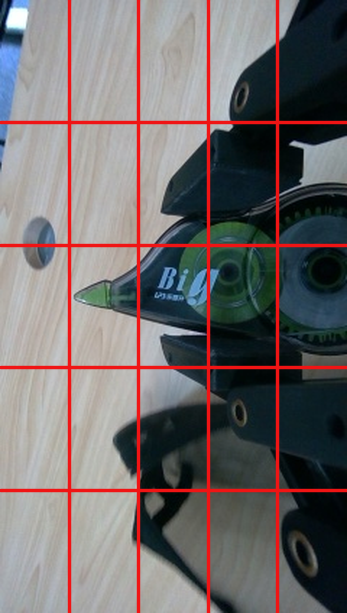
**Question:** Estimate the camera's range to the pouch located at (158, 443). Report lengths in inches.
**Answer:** ~7 inches

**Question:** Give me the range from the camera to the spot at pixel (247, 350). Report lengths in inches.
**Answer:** ~3 inches

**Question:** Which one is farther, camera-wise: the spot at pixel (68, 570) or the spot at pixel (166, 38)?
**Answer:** the spot at pixel (68, 570)

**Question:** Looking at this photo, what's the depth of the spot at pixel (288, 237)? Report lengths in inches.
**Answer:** ~3 inches

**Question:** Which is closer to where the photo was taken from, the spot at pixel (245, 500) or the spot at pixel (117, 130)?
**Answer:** the spot at pixel (245, 500)

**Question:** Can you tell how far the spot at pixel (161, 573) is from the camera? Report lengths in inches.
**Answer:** ~10 inches

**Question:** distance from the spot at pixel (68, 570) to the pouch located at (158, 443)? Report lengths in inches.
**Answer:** ~10 inches

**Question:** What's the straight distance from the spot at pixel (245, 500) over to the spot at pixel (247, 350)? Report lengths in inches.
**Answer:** ~7 inches

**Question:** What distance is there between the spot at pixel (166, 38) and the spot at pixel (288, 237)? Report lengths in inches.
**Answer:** ~9 inches

